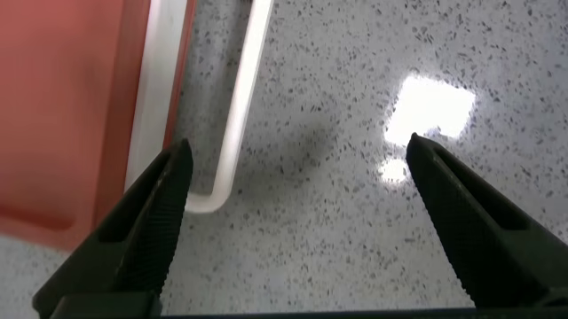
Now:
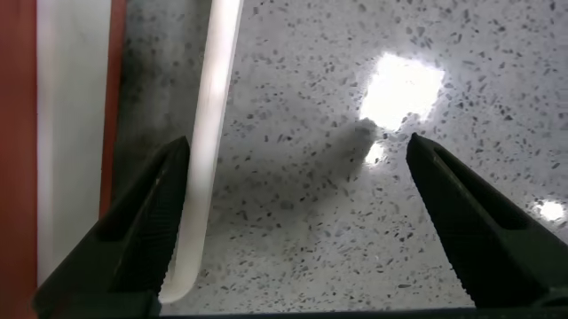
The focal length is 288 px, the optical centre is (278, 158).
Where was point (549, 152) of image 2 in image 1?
[533, 130]
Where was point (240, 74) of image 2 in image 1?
[286, 59]
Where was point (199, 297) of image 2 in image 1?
[240, 235]
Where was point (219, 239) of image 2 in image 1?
[260, 187]
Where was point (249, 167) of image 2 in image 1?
[288, 129]
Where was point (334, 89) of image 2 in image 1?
[355, 72]
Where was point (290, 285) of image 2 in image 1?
[314, 231]
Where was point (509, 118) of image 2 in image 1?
[497, 99]
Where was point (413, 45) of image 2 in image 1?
[417, 40]
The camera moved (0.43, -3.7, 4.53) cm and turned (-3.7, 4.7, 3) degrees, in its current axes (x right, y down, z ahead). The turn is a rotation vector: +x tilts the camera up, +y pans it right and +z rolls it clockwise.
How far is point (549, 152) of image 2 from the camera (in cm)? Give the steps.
In image 1: (533, 130)
Lens distortion: small
With the camera's turn undone = (533, 130) rotated by (3.7, -4.7, -3) degrees = (494, 101)
Parallax in x = 494 - 549 = -55 px
Pixels from centre = 494 - 278 = 216 px
Depth = (focal length · move right - pixels from centre · move ahead) / parallax = (288 · 0.43 - 216 · 4.53) / (-55) = (123.84 - 978.48) / (-55) = -854.64 / (-55) = 15.5 cm
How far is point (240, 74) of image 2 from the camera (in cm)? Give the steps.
In image 1: (286, 59)
Lens distortion: small
With the camera's turn undone = (286, 59) rotated by (3.7, -4.7, -3) degrees = (256, 38)
Parallax in y = 38 - 74 = -36 px
Pixels from centre = 38 - 158 = -120 px
Depth = (focal length · move down - pixels from centre · move ahead) / parallax = (288 · (-3.7) - (-120) · 4.53) / (-36) = (-1065.6 - (-543.6)) / (-36) = -522 / (-36) = 14.5 cm
